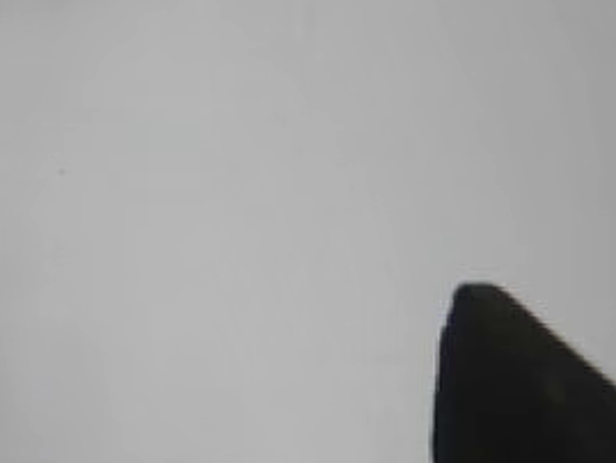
1. Checking: how far is the spot at pixel (92,253) from my camera right now? Reply in plain English.
It's about 389 mm away.
2. What distance is there between the spot at pixel (539,113) and the spot at pixel (392,262)? Reply in plain English.
Close to 84 mm.
3. camera to the spot at pixel (392,262) distance pls
Reply in plain English.
That's 393 mm.
4. I want to know how far the spot at pixel (436,108) is from the camera. Reply in plain English.
Estimated at 424 mm.
5. The spot at pixel (601,46) and the spot at pixel (436,108): distance? Reply in plain English.
approx 70 mm
6. How much distance separates the camera from the spot at pixel (539,113)? Reply in plain English.
Roughly 425 mm from the viewpoint.
